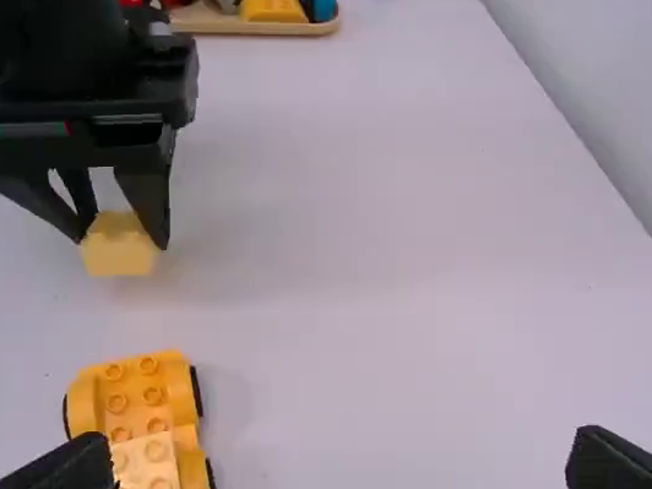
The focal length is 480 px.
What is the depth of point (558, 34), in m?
0.494
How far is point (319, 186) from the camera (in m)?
0.357
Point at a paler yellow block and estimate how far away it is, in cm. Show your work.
Position in the image: (115, 246)
Edge pixels: (81, 243), (153, 243)
Span in pixels = 153 − 81 = 72 px
True span ≈ 3.6 cm
Distance = focal length × true span / span in pixels = 480 × 3.6 / 72 = 24.0 cm
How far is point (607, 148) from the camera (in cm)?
45.0
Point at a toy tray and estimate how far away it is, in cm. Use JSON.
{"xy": [200, 17], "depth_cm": 43.8}
